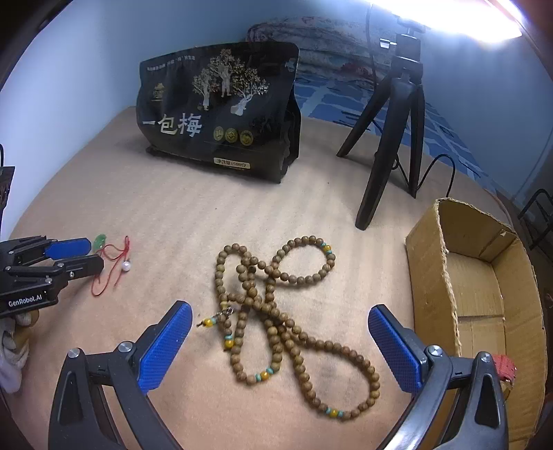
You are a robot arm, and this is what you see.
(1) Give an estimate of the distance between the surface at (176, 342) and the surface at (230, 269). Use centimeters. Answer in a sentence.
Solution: I'd say 8.6 centimeters.
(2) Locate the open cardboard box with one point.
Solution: (432, 277)
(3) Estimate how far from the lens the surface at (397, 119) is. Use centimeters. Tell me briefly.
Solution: About 14.7 centimeters from the camera.
